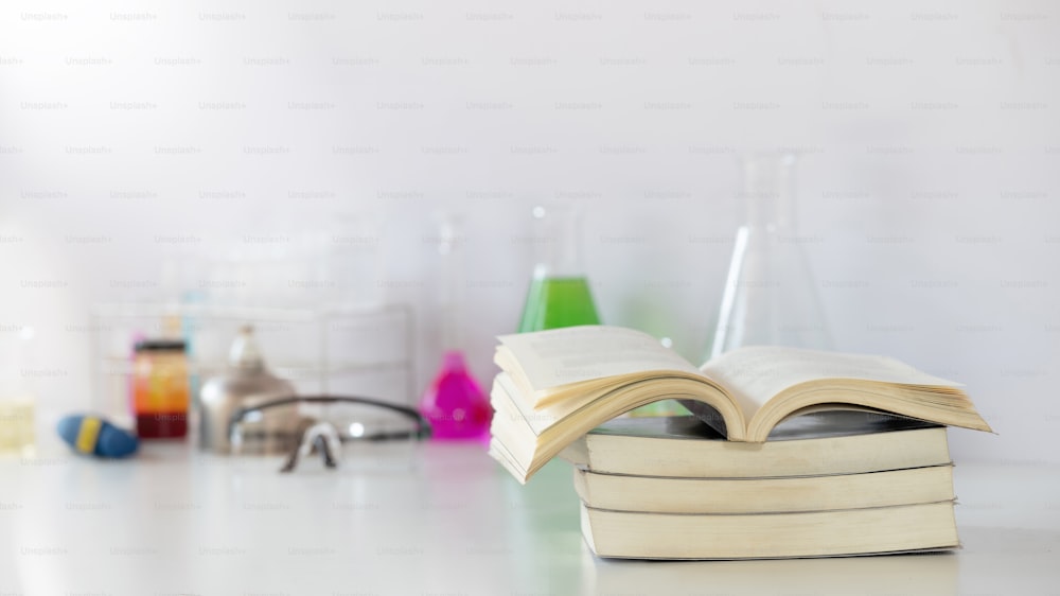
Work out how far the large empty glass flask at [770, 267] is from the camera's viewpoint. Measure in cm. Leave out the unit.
107.0
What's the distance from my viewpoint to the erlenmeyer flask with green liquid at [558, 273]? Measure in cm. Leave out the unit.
112.2
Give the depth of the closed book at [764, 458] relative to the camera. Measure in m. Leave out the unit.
0.785
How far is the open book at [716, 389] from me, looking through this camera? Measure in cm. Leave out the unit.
77.6
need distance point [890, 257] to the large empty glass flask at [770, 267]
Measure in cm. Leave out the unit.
10.0
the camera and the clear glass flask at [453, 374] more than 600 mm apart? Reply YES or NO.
YES
